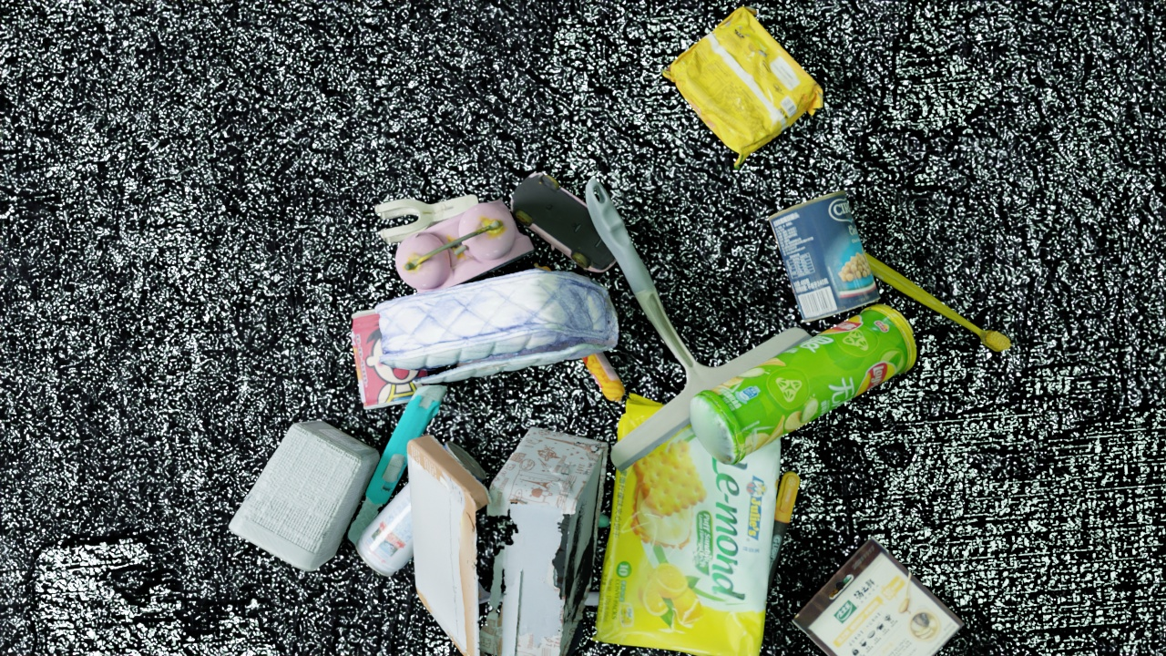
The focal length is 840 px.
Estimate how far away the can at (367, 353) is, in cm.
81.7
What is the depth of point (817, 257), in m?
0.769
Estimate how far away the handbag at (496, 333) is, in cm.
74.5
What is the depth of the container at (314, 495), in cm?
80.6
